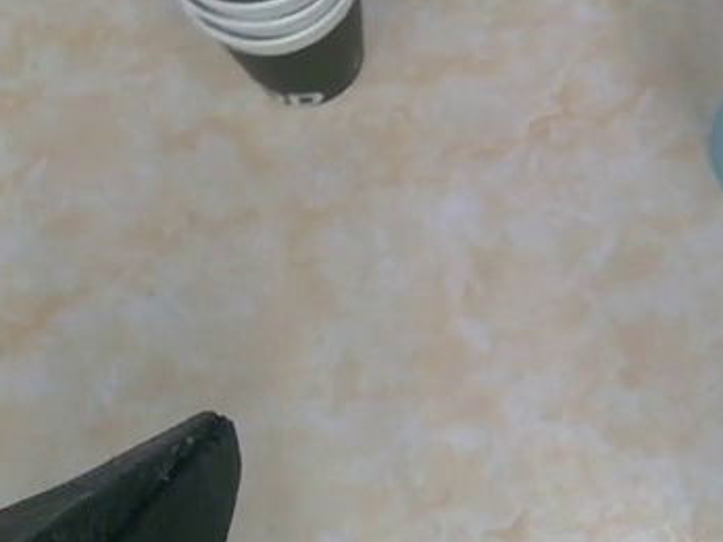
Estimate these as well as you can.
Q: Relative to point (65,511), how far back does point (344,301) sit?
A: 0.409 meters
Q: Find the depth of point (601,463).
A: 0.473 meters
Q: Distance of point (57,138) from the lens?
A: 0.555 meters
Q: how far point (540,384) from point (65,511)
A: 0.407 meters
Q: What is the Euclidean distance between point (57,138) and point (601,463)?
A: 0.358 meters
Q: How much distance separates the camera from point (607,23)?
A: 0.530 meters
